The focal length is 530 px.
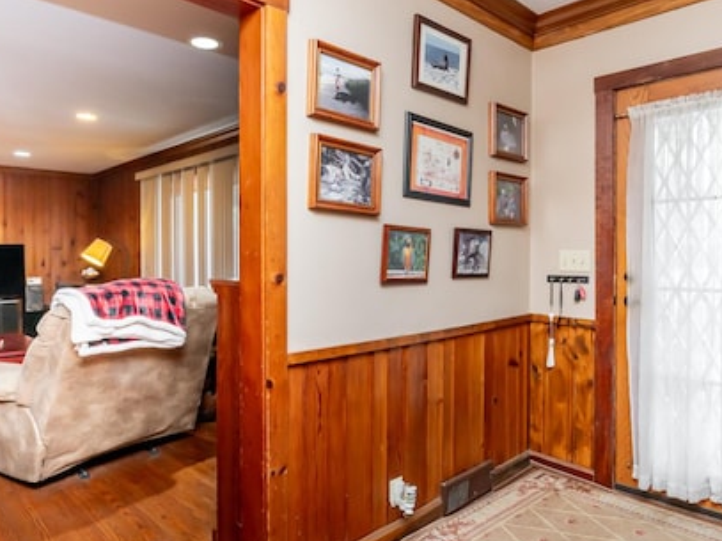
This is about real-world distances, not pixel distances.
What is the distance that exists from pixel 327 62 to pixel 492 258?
131 cm

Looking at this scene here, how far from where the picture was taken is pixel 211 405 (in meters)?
4.07

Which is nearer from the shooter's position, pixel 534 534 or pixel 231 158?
pixel 534 534

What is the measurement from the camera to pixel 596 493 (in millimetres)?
2570

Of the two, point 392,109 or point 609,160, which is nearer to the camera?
point 392,109

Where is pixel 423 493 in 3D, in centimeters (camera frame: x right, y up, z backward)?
(28, -99, -232)

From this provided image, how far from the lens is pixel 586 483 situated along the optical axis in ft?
8.80

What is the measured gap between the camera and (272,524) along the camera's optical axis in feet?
5.77

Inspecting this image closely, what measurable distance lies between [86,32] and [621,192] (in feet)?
9.58

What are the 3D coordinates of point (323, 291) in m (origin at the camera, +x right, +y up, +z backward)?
(-0.13, -0.08, -1.92)

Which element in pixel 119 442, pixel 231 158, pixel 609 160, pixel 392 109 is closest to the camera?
pixel 392 109

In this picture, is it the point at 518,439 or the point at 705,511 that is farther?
the point at 518,439

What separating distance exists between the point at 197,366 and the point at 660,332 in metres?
2.63

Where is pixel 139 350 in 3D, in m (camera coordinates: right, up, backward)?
(-1.22, -0.44, -2.94)

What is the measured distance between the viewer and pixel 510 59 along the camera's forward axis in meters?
2.76

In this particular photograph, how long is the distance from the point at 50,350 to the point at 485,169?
7.62 feet

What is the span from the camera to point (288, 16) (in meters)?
1.78

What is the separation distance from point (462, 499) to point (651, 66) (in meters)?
2.24

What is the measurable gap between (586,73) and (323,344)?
2.01 meters

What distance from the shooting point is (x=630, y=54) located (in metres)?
2.56

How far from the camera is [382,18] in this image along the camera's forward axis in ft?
6.87

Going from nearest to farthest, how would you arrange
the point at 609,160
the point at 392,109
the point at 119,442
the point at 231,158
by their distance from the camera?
the point at 392,109 < the point at 609,160 < the point at 119,442 < the point at 231,158

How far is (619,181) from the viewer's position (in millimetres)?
2583
